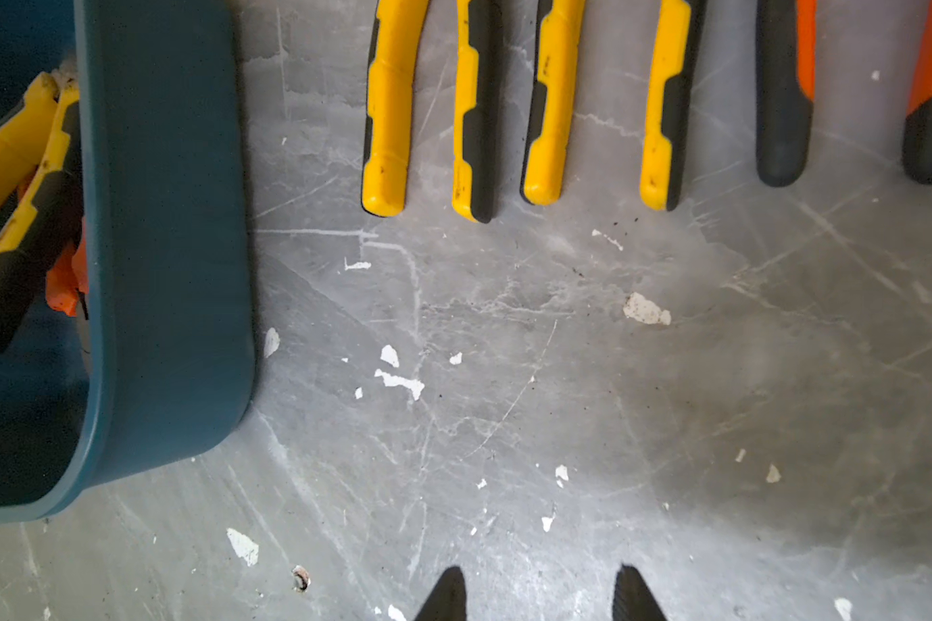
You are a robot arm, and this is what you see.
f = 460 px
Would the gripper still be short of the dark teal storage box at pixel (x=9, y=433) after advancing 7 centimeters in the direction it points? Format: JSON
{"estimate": true}

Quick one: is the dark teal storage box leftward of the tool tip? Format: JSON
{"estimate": true}

